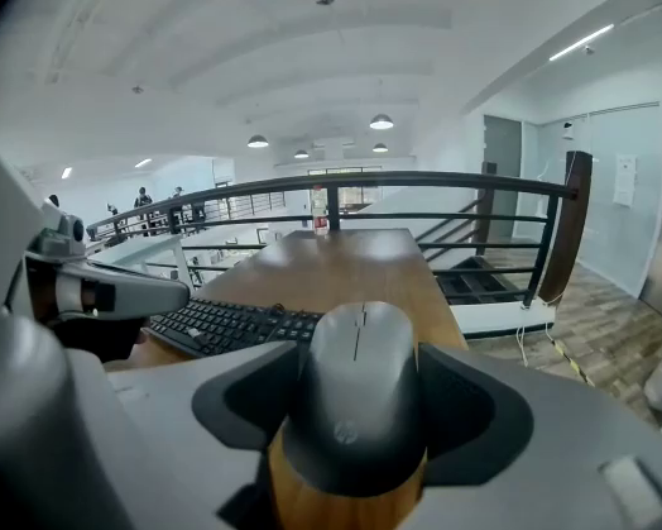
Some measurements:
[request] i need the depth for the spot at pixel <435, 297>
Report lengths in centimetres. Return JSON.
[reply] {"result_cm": 34.4}
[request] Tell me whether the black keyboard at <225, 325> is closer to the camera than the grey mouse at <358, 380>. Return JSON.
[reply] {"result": false}
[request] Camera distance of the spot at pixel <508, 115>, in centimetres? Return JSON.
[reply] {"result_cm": 199.4}
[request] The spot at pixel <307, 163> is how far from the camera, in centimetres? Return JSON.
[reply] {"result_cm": 663.7}
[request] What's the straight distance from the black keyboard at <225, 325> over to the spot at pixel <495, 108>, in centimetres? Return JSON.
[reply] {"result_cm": 456.4}
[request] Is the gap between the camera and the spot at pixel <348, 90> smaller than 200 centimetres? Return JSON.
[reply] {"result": false}
